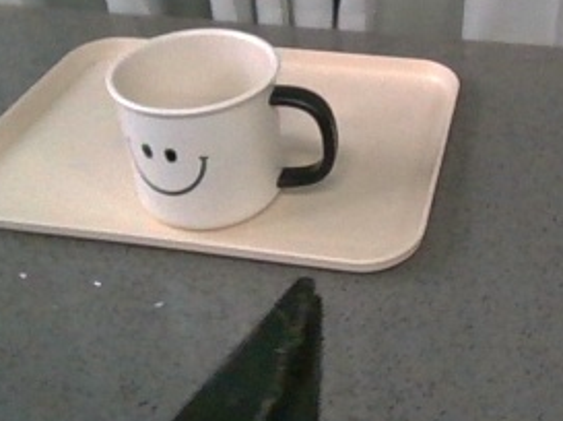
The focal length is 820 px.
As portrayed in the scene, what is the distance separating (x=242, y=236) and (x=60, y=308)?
4.03 inches

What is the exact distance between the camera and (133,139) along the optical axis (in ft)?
1.530

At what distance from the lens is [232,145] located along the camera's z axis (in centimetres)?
45.5

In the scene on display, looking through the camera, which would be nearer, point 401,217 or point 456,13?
point 401,217

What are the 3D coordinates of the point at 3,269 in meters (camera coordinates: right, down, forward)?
(-0.152, 0.031, 0.492)

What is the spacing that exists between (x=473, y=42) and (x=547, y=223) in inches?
9.28

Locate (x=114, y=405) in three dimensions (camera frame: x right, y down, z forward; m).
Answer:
(-0.075, 0.089, 0.408)

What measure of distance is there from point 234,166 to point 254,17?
29.8 cm

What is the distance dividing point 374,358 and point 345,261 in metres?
0.061

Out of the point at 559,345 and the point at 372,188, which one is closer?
the point at 559,345

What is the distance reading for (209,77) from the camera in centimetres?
52.0

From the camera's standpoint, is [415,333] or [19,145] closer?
[415,333]

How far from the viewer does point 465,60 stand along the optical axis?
63.1 centimetres

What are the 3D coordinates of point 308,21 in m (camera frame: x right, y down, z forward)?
(0.023, -0.162, 0.699)

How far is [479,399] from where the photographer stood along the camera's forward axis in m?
0.382

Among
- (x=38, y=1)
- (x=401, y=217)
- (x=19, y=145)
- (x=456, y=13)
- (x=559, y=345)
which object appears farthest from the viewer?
(x=38, y=1)

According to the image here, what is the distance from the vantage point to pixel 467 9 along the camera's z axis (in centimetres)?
64.1

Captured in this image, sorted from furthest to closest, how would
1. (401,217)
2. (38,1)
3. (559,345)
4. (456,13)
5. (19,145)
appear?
(38,1)
(456,13)
(19,145)
(401,217)
(559,345)

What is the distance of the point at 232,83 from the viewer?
1.688 feet

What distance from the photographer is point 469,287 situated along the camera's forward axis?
17.23 inches

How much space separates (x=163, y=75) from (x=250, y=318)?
0.542ft

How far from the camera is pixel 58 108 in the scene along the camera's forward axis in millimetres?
622

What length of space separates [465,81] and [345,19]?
0.134 metres
